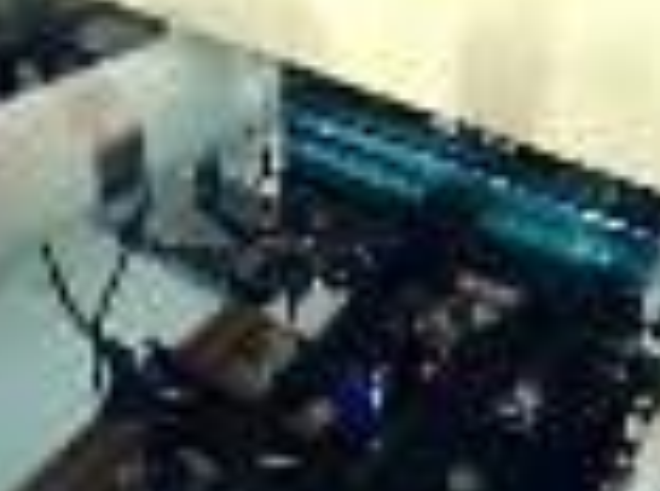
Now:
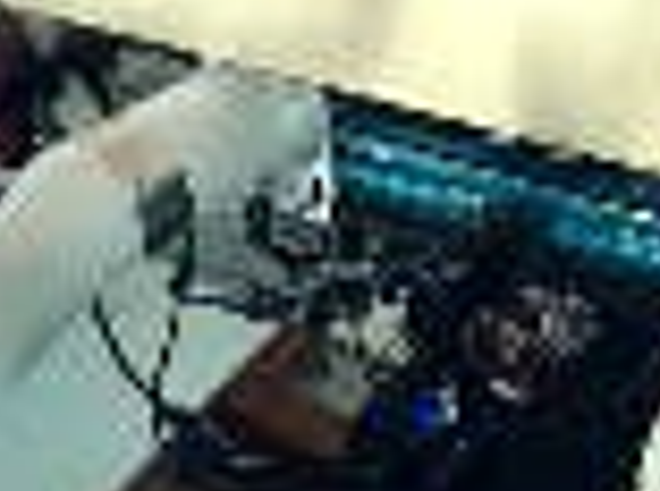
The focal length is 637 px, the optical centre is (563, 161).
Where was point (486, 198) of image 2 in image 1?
[426, 182]
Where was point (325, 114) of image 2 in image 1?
[280, 89]
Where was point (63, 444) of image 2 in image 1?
[3, 404]
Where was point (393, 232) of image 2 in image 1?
[336, 209]
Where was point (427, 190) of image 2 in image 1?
[372, 171]
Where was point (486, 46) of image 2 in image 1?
[431, 35]
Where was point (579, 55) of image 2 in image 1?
[517, 52]
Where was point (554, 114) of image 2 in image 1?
[490, 106]
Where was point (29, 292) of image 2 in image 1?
out of view
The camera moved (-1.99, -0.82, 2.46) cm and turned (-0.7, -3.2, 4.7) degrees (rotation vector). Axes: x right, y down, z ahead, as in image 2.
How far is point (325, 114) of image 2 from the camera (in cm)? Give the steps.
In image 1: (280, 89)
Lens distortion: too large to triangulate
Depth by eye ≈ 47.1 cm
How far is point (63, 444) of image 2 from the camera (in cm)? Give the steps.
In image 1: (3, 404)
Lens distortion: too large to triangulate
Depth by eye ≈ 123.3 cm
